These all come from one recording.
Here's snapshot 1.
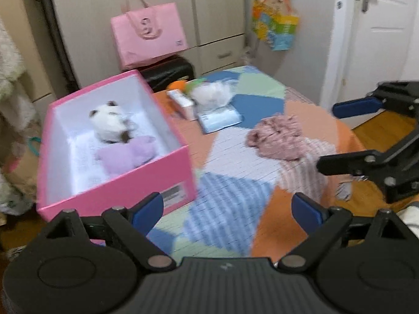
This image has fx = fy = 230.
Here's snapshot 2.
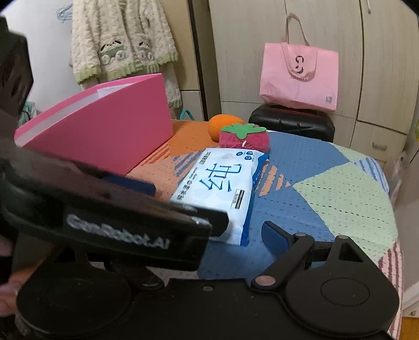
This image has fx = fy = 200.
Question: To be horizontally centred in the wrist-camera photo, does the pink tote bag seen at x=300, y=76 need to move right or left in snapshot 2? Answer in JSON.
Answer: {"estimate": "left"}

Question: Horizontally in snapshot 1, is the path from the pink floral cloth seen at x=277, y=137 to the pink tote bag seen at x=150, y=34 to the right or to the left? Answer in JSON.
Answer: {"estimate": "left"}

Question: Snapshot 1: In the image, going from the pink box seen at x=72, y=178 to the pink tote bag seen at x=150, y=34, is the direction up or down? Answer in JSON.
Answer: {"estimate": "up"}

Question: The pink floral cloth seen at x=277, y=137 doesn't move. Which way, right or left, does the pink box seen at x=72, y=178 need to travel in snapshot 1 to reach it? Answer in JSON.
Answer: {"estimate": "right"}

